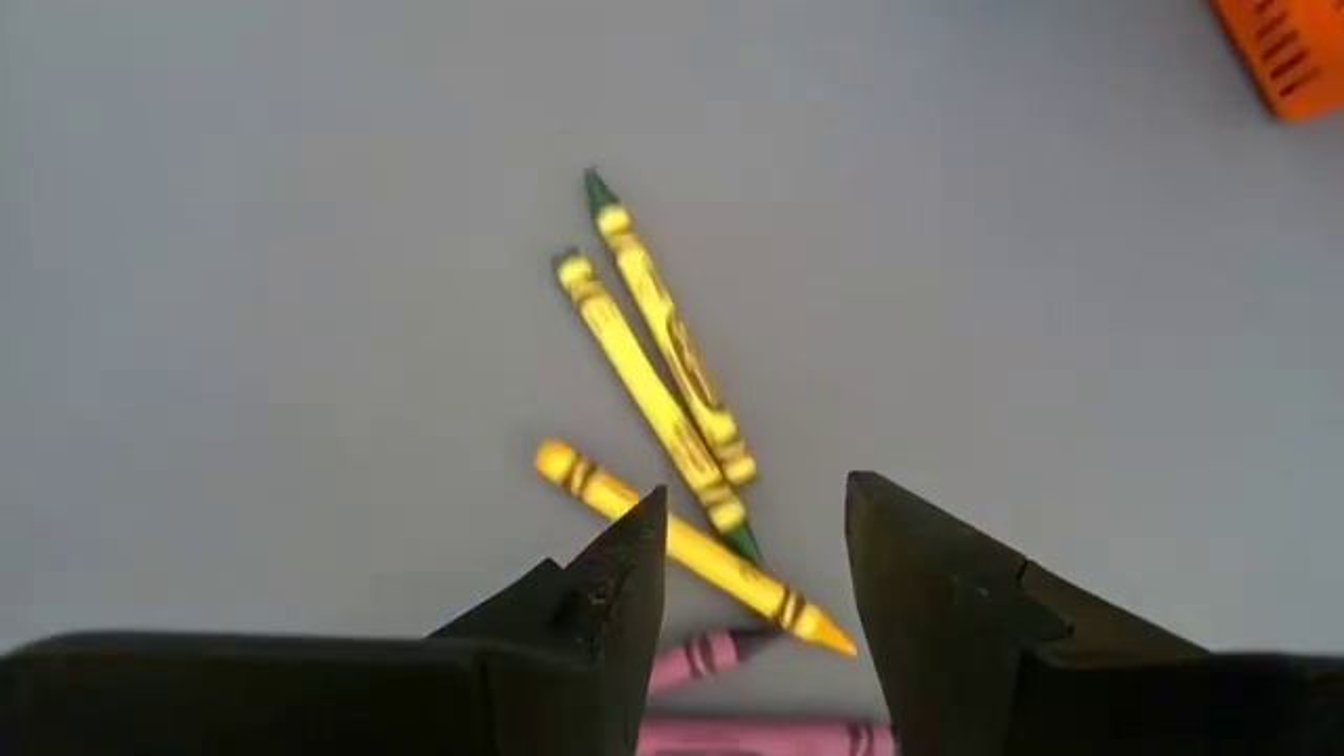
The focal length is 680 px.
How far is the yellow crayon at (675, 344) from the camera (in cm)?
18.0
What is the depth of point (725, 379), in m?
0.183
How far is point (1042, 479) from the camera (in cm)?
19.6
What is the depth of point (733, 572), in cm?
16.6
